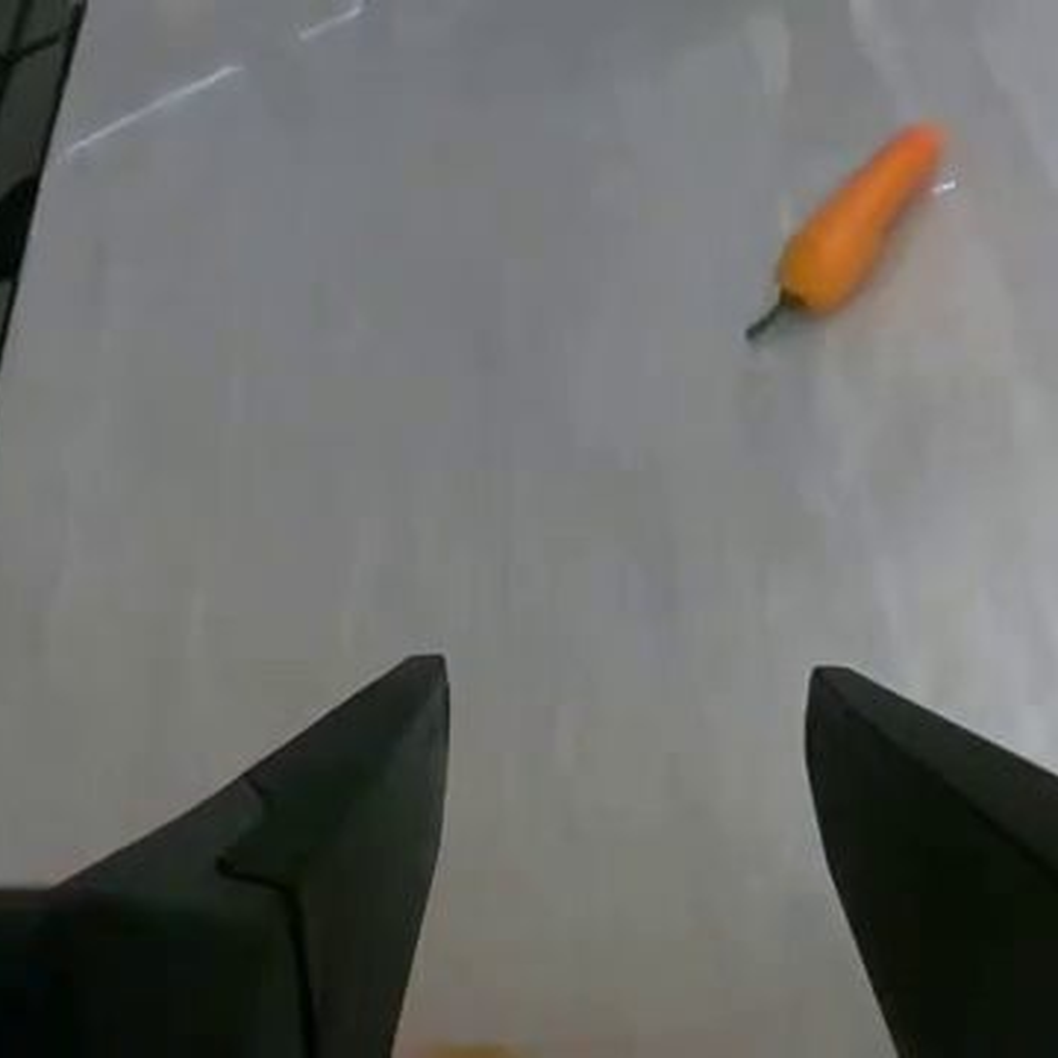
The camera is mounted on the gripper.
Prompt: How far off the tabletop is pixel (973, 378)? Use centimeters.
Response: 0

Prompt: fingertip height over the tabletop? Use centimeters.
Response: 8

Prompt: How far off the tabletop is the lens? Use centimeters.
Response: 19

